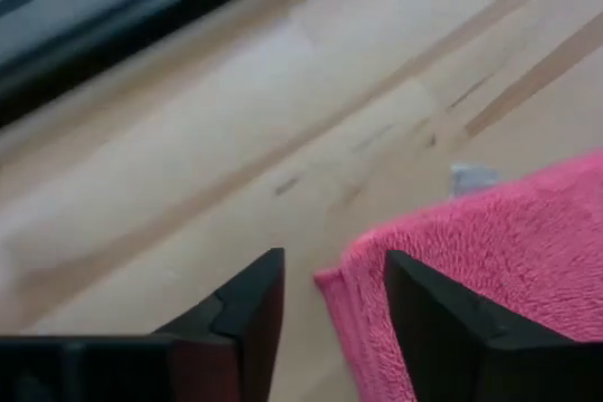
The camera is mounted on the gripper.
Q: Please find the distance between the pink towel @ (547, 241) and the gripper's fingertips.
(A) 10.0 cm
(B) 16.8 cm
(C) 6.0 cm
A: (A) 10.0 cm
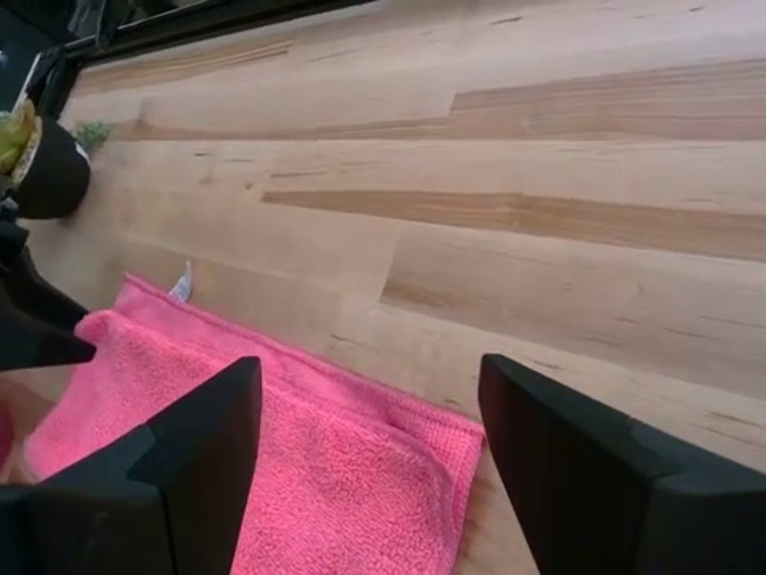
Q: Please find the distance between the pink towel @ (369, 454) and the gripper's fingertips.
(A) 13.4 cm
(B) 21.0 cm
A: (A) 13.4 cm
